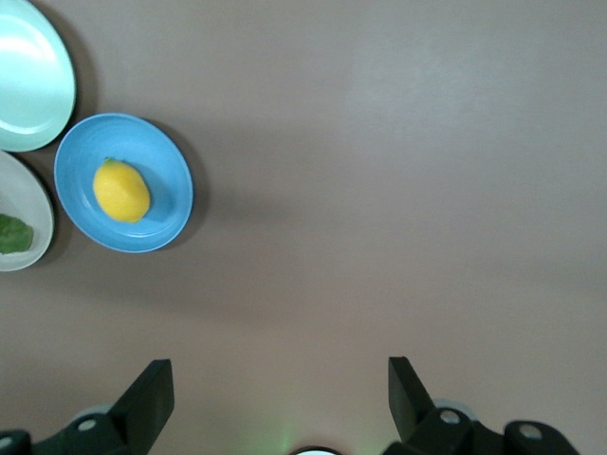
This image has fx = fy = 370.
What's the depth of the blue plate at (x=161, y=148) in this frame?
A) 11.5 inches
B) 19.8 inches
C) 6.7 inches
D) 34.2 inches
B
The lemon at (x=121, y=190) is how far from the camera?
A) 18.7 inches
B) 39.0 inches
A
Farther one, the point at (x=546, y=28) or the point at (x=25, y=255)?
A) the point at (x=25, y=255)
B) the point at (x=546, y=28)
A
Is it more than 10 inches from the camera to the point at (x=401, y=213)?
A) No
B) Yes
B
distance from camera to the point at (x=262, y=61)?
A) 18.5 inches
B) 73.4 inches
C) 36.9 inches
D) 146.2 inches
A
Report the depth value at the point at (x=155, y=34).
A) 18.6 inches
B) 26.2 inches
A
How far is the blue plate at (x=161, y=148) to the point at (x=229, y=154)?
A) 1.9 inches
B) 6.8 inches
C) 3.6 inches
C
